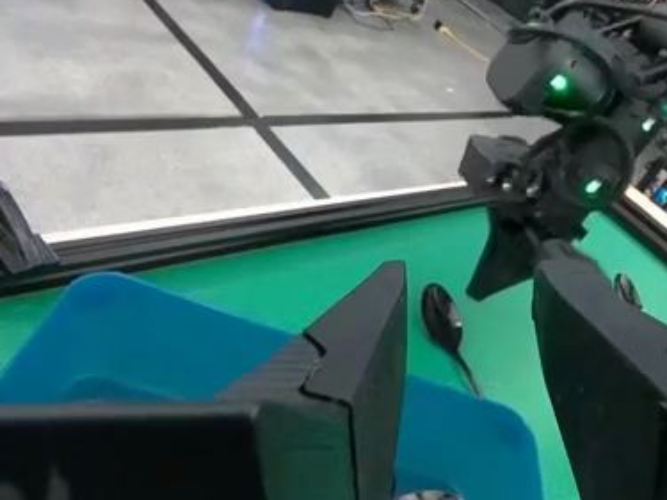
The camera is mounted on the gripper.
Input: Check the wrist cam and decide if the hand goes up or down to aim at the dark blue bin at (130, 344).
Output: Down
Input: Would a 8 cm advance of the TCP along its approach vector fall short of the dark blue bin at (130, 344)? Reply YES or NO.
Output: YES
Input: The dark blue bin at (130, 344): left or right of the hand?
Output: Left
